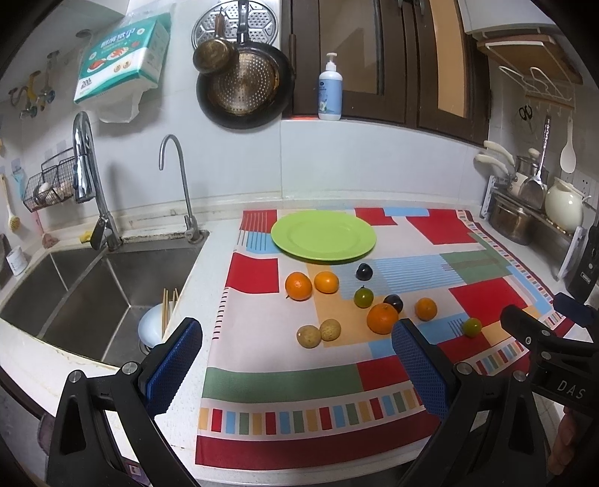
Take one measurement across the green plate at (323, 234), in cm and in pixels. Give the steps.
Physical size ~ 21.4 cm
Opposite edges: (270, 234), (376, 238)
Apparent size = sqrt((376 - 270)**2 + (238 - 234)**2) = 106 px
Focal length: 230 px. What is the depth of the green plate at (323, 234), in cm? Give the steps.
Depth = focal length * physical size / apparent size = 230 * 21.4 / 106 = 46.4 cm
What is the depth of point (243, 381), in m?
0.215
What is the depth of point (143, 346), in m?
0.443
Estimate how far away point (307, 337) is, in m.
0.247
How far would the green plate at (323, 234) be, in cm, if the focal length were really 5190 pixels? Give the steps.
Depth = focal length * physical size / apparent size = 5190 * 21.4 / 106 = 1047.8 cm
